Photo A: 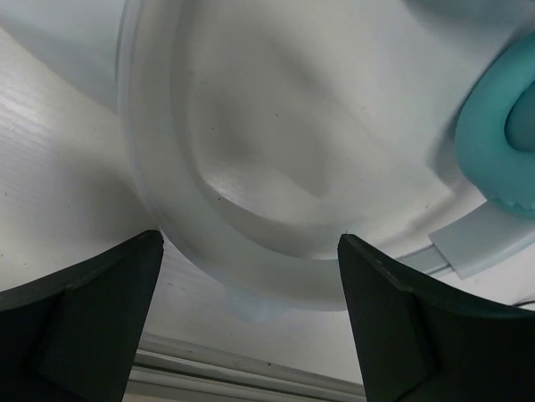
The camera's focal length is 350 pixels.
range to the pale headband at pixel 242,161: 14.3 centimeters
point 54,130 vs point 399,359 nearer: point 399,359
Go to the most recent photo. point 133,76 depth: 10.8 centimeters
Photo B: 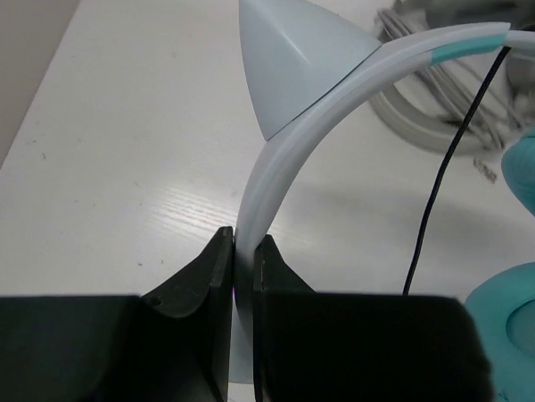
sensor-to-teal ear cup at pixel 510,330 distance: 15.8 centimeters
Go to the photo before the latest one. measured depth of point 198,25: 11.3 centimeters
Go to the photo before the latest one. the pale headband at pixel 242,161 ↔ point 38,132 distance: 7.2 centimeters
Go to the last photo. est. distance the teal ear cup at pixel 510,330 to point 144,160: 37.3 centimeters
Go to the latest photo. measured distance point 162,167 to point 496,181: 37.3 centimeters
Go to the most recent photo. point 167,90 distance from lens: 42.4 centimeters
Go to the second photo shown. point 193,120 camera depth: 41.5 centimeters
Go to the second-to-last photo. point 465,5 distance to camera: 13.8 centimeters
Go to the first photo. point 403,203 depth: 18.4 centimeters
